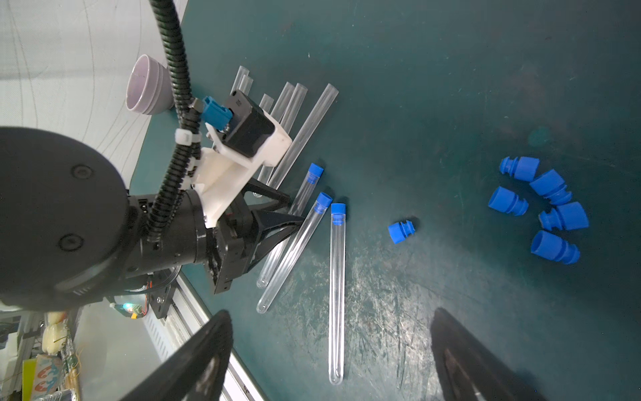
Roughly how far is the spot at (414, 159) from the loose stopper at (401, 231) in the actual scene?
About 6.5 cm
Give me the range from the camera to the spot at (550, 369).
About 14.8 cm
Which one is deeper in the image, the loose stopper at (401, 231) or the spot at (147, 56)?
The spot at (147, 56)
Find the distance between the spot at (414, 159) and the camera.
About 21.5 cm
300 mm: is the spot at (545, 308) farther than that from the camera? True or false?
False
